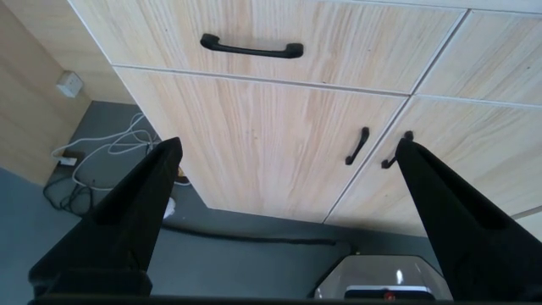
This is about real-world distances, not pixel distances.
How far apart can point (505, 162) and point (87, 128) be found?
4.647 ft

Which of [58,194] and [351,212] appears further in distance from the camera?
[58,194]

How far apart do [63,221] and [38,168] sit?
0.758 ft

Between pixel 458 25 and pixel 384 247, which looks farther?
pixel 384 247

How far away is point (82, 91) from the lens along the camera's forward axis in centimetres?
121.4

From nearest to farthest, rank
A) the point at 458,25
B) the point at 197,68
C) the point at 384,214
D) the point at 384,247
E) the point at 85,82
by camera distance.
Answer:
1. the point at 458,25
2. the point at 197,68
3. the point at 384,214
4. the point at 384,247
5. the point at 85,82

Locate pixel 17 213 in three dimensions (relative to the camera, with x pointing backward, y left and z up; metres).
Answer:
(-1.061, 0.967, -0.203)

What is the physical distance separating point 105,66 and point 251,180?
2.612 feet

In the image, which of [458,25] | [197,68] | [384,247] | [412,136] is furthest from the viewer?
[384,247]

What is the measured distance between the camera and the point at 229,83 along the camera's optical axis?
41.7 centimetres

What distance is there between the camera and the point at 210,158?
65.7 centimetres

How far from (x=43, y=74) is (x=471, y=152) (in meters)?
1.37

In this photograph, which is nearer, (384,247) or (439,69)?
(439,69)

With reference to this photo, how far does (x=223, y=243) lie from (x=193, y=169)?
410 mm

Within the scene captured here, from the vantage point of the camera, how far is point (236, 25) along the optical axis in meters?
0.32

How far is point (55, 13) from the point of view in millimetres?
893

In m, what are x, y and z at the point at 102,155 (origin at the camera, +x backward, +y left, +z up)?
(-1.156, 0.701, 0.015)

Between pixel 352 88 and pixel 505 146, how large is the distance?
0.977ft

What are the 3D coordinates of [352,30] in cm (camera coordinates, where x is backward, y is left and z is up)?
(-31.1, -9.0, 14.3)

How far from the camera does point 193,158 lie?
2.193 ft

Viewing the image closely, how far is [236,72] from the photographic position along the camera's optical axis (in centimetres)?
39.5

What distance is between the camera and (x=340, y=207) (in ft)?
2.79

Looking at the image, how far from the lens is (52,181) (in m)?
1.11
